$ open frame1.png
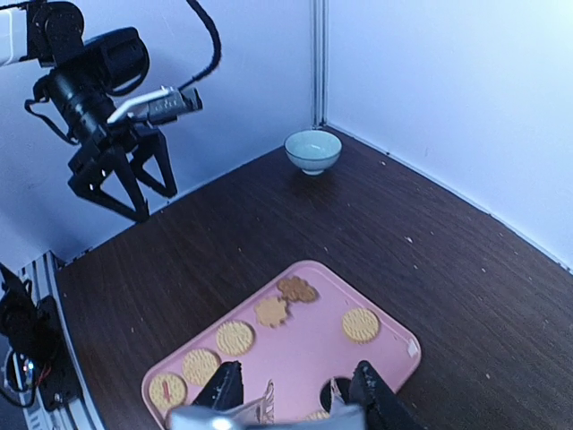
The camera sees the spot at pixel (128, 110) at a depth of 26.1 cm.
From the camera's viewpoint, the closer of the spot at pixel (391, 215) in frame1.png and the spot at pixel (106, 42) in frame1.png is the spot at pixel (106, 42) in frame1.png.
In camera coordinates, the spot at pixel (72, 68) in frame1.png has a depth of 24.6 cm.
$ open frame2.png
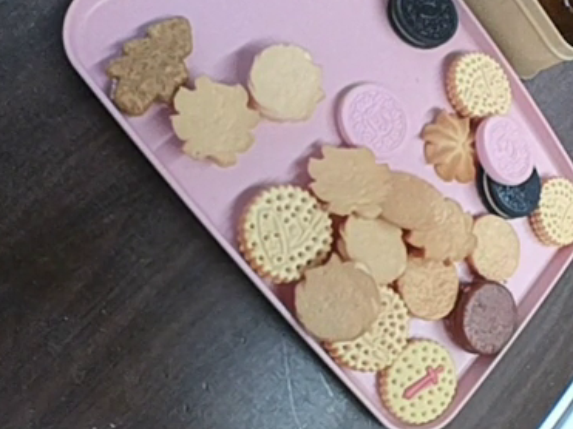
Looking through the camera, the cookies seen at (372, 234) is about 26.0 cm away.
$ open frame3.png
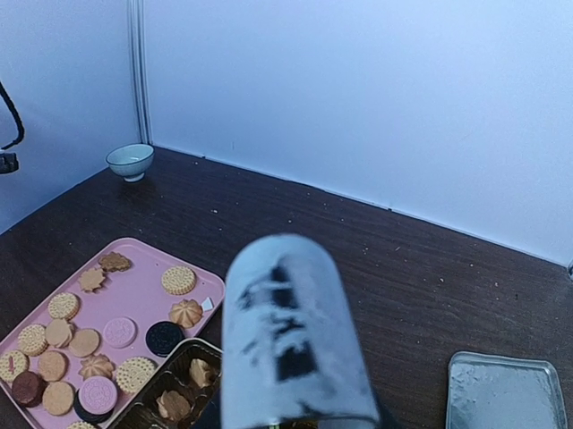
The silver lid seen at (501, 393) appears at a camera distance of 26.8 cm.
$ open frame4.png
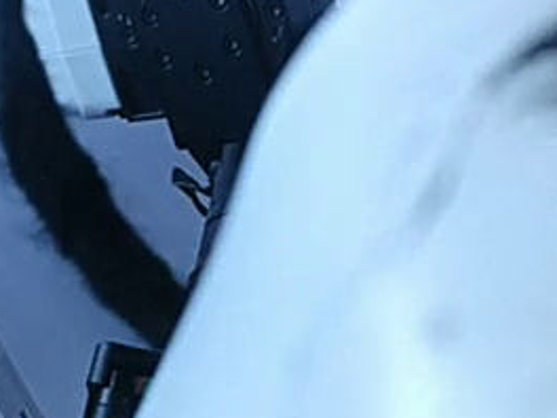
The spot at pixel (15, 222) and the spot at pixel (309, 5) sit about 47.5 cm from each other.
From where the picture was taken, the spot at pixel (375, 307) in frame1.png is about 37.9 cm away.
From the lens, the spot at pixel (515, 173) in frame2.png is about 29.6 cm away.
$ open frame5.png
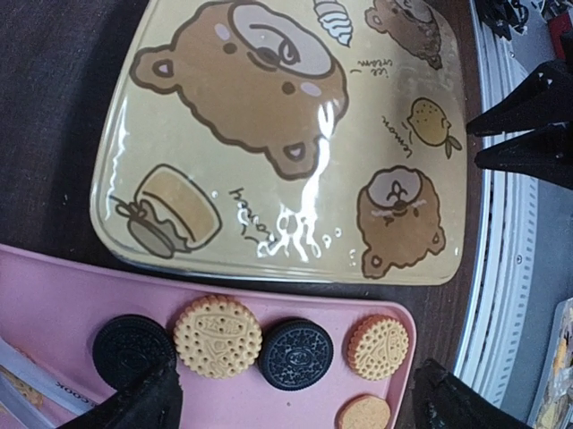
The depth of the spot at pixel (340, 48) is 12.6 cm.
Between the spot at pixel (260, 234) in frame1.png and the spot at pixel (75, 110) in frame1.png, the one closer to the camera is the spot at pixel (75, 110) in frame1.png.
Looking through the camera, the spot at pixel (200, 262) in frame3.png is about 43.6 cm away.
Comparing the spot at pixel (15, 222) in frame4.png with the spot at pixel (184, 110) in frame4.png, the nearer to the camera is the spot at pixel (184, 110) in frame4.png.
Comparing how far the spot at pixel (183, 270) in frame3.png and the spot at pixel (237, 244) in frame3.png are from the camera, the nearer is the spot at pixel (183, 270) in frame3.png.
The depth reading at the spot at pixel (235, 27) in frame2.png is 26.9 cm.
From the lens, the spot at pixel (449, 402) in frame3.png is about 26.6 cm away.
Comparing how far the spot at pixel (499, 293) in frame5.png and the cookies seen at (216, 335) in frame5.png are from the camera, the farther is the spot at pixel (499, 293) in frame5.png.
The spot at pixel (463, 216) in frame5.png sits 15.6 cm from the camera.
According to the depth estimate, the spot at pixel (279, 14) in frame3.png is 51.1 cm from the camera.
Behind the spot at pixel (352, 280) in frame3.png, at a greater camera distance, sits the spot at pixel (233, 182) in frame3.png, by 21.5 cm.
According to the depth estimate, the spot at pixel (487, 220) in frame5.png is 25.2 cm from the camera.
